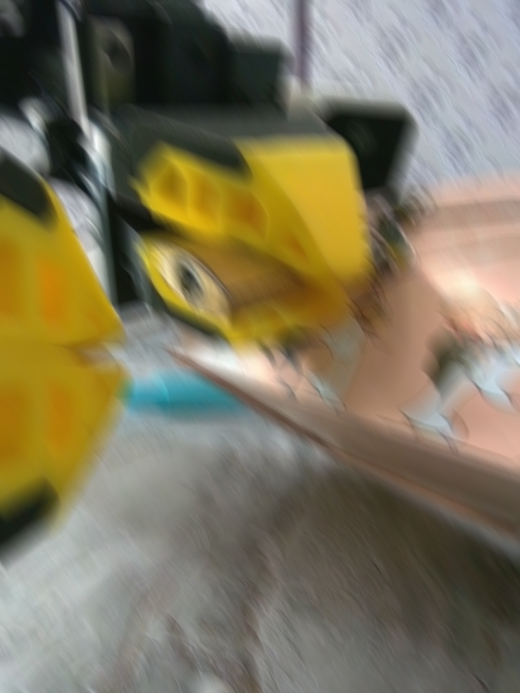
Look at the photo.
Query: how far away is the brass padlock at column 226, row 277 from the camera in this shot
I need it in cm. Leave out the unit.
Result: 10
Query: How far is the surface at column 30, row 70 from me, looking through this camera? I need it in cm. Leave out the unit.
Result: 20
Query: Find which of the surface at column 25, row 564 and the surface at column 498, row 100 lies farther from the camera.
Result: surface at column 498, row 100
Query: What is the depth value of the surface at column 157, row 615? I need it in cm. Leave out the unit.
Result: 16
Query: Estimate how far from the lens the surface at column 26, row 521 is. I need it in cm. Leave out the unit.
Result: 6
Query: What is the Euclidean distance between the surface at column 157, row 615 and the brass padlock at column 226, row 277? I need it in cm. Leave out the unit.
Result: 14
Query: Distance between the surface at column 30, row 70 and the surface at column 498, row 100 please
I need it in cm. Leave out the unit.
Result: 67
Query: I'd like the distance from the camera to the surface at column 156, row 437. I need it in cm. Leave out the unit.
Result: 33
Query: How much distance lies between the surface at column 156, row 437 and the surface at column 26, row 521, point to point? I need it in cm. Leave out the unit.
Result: 29
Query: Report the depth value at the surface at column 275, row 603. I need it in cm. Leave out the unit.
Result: 17
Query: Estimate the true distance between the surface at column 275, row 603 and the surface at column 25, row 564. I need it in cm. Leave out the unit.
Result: 11
